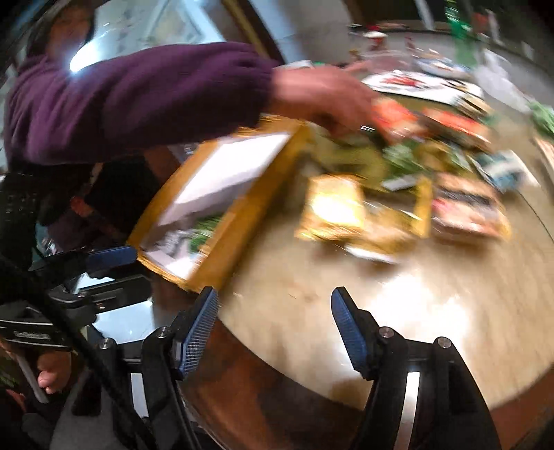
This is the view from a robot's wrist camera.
need width of the golden packet at 332,208
Tell me briefly. Answer: 5.4 cm wide.
Based on this photo, what's the distance between the purple sleeve at 139,93 and the box at 222,242? Tell me briefly. Answer: The distance is about 16.6 cm.
Estimate the camera's range to the box at 222,242. Tell me briefly. Answer: Looks like 20.6 cm.
